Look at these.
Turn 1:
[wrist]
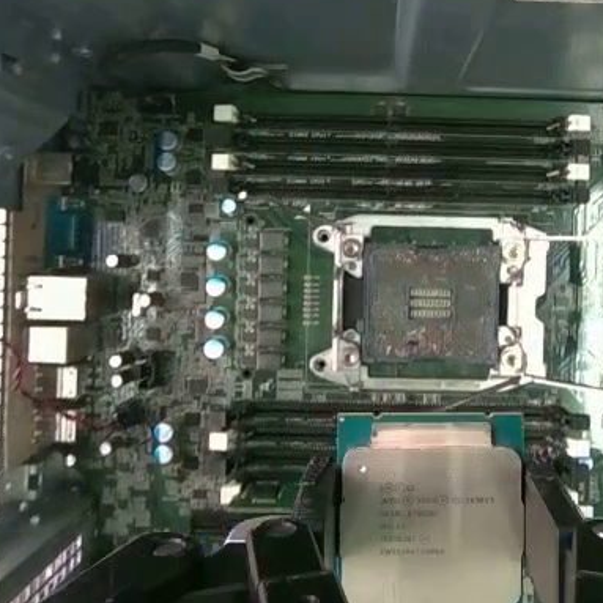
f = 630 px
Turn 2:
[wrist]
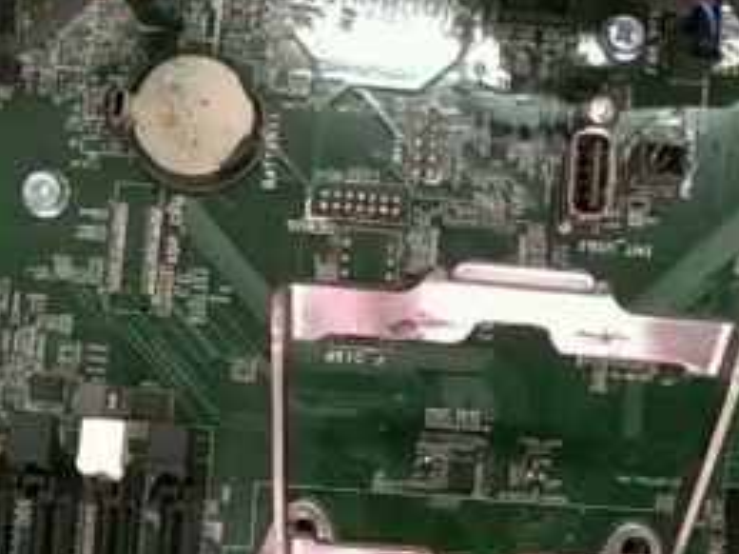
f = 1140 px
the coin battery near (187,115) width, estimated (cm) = 2.1
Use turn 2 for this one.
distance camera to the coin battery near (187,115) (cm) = 18.5
